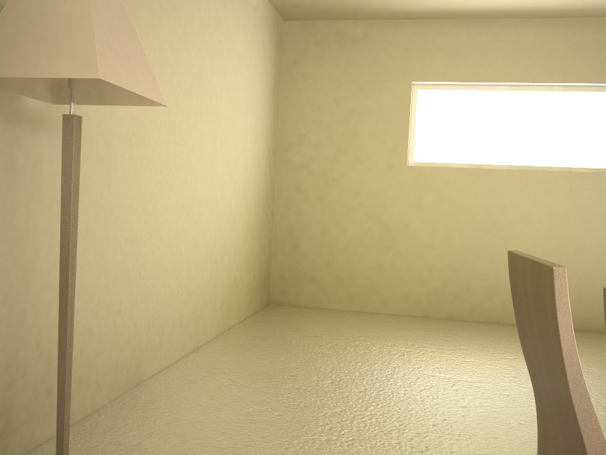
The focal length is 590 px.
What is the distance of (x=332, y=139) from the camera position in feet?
20.3

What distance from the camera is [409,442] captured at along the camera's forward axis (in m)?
2.78

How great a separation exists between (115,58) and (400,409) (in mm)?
2307

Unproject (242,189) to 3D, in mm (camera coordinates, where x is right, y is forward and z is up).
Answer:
(-528, 5178, 329)

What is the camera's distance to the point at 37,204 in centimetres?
244

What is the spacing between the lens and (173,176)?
374 centimetres

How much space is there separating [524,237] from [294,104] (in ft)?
8.84

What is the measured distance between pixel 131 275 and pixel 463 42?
4215mm

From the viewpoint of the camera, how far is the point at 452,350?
15.3ft

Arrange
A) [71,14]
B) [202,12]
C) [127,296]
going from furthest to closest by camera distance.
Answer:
[202,12] > [127,296] > [71,14]

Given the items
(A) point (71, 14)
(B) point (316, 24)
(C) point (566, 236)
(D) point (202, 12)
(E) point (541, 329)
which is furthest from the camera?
(B) point (316, 24)

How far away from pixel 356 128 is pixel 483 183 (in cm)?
139

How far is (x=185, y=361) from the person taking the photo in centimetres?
398

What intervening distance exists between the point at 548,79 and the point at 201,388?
445cm

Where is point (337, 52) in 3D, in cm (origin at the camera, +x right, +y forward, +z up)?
(36, 616, 180)

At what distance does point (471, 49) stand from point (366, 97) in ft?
3.68

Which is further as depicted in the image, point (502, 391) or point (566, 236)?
point (566, 236)

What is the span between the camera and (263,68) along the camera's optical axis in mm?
5608

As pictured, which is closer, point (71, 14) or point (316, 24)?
point (71, 14)

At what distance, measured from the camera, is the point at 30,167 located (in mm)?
2379

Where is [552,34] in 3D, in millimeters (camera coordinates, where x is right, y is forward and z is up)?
(2397, 5750, 1855)

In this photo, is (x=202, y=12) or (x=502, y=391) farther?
(x=202, y=12)

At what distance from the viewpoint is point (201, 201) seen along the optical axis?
4.24 m
